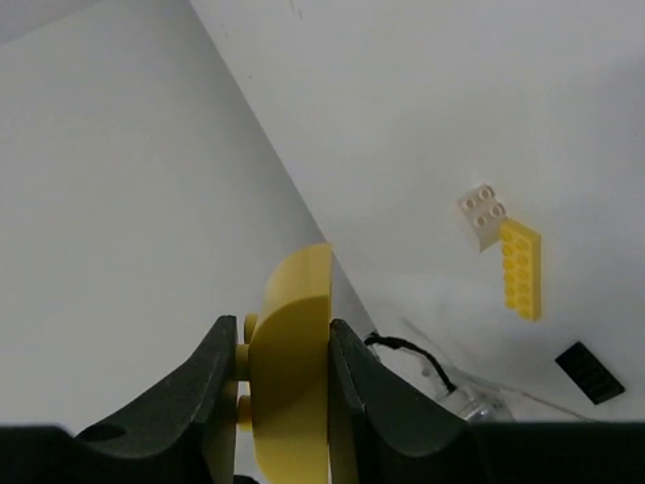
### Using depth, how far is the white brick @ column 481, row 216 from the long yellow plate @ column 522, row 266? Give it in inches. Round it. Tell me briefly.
About 2 inches apart.

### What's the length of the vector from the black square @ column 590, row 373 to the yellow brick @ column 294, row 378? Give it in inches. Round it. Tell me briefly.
Just about 15 inches.

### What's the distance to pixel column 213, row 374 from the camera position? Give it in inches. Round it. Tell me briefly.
About 4 inches from the camera.

